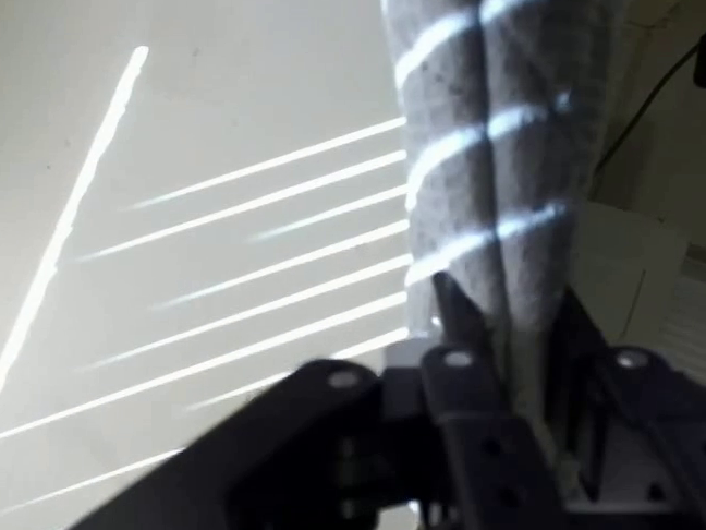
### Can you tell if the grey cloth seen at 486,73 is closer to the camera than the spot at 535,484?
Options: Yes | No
No

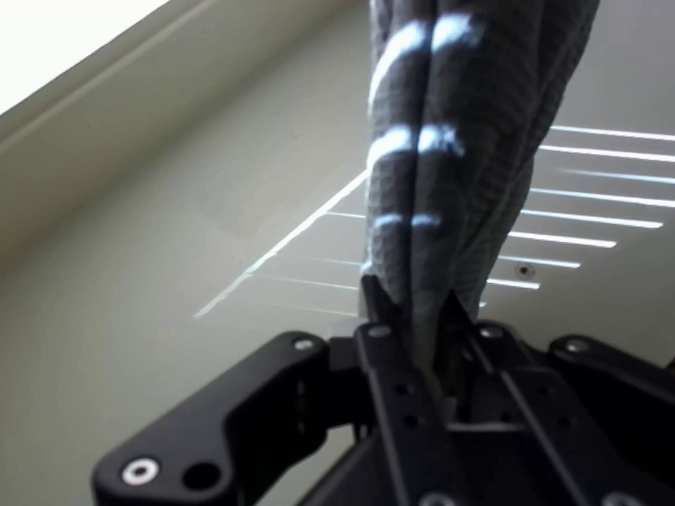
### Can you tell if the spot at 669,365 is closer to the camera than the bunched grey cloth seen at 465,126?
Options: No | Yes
No

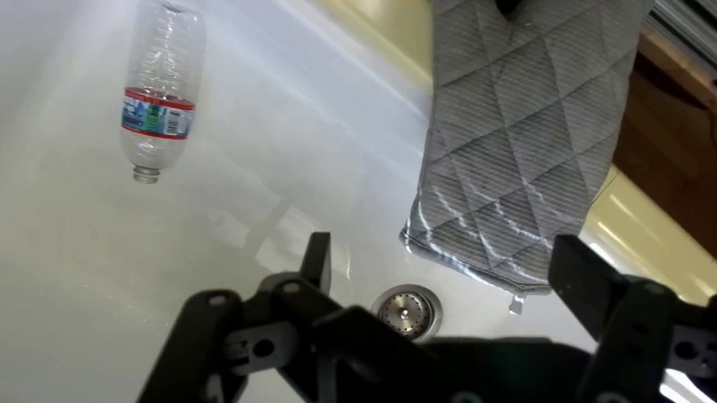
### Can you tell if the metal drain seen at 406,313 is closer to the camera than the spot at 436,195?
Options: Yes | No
No

